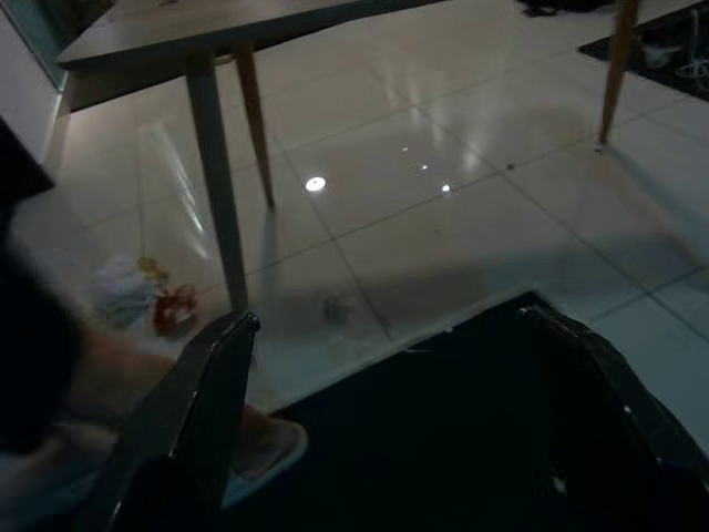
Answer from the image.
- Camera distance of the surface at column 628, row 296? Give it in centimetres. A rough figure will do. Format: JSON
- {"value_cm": 104}
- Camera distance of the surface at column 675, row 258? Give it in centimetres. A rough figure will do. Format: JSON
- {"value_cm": 109}
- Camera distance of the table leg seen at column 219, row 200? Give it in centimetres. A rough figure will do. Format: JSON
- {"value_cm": 81}
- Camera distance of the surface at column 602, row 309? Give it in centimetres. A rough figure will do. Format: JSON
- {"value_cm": 102}
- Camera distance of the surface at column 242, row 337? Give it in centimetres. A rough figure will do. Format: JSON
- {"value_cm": 10}
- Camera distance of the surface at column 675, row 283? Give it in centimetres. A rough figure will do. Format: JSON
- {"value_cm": 104}
